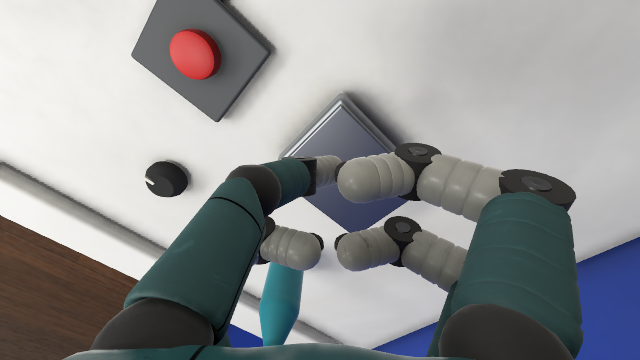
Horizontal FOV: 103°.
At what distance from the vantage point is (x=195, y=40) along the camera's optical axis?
0.892ft

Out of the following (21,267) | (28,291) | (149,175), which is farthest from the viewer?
(28,291)

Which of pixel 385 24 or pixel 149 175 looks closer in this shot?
pixel 385 24

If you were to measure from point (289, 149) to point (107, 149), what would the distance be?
0.288 metres

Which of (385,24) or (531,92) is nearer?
(385,24)

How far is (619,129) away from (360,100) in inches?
13.83

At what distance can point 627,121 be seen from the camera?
337mm

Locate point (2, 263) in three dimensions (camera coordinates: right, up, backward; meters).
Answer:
(-2.358, -0.620, -1.896)

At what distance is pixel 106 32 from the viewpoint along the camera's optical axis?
304mm

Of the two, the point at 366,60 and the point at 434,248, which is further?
the point at 366,60

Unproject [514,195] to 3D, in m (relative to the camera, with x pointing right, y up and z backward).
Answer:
(0.051, -0.004, -0.067)

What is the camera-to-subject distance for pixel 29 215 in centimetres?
43.0

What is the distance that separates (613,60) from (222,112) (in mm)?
476

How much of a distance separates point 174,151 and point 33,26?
0.202 meters

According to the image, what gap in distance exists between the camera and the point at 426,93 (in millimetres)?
328

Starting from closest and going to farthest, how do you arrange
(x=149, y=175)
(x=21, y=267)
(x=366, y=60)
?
(x=366, y=60), (x=149, y=175), (x=21, y=267)

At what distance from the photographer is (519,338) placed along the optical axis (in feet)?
0.125

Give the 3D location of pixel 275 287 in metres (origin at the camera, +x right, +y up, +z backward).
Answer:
(-0.070, -0.168, -0.400)

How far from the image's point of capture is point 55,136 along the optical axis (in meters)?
0.381

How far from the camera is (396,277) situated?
0.527 m

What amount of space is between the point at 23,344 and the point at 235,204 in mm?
4271

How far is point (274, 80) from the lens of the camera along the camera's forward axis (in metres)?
0.326

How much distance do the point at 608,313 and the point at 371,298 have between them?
1.278 ft
